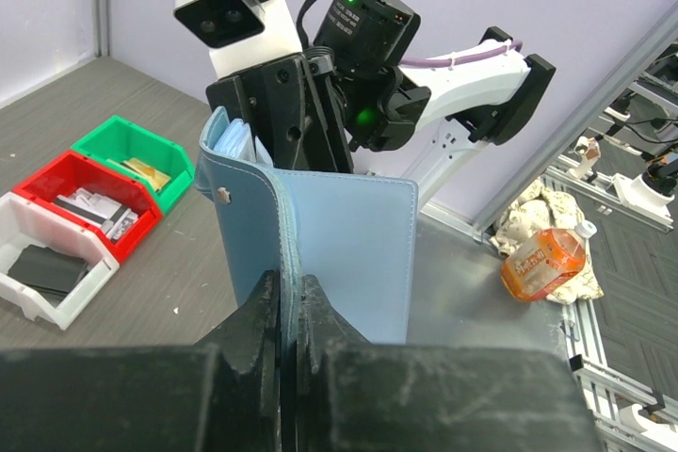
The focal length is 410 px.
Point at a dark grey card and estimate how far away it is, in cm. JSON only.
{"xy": [49, 268], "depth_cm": 57.8}
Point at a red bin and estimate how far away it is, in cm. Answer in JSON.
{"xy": [49, 174], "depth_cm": 63.3}
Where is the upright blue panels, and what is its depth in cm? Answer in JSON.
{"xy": [346, 254], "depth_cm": 14.1}
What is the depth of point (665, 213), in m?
1.255
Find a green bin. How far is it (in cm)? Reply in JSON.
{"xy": [105, 132], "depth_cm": 72.2}
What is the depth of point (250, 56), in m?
0.248
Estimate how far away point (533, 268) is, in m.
0.811
